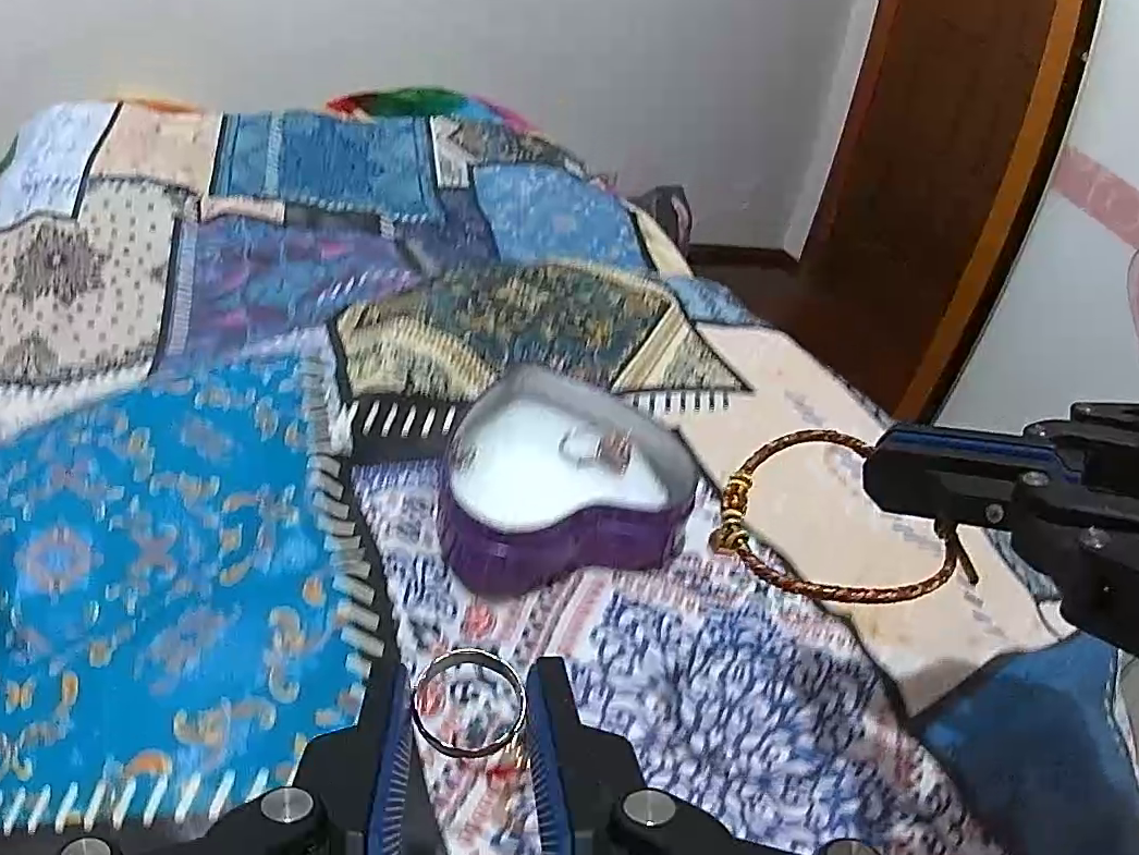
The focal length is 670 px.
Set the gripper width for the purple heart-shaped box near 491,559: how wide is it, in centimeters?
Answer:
9.8 centimeters
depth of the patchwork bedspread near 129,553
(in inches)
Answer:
9.9 inches
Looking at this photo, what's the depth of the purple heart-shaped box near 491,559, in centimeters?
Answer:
23.9 centimeters
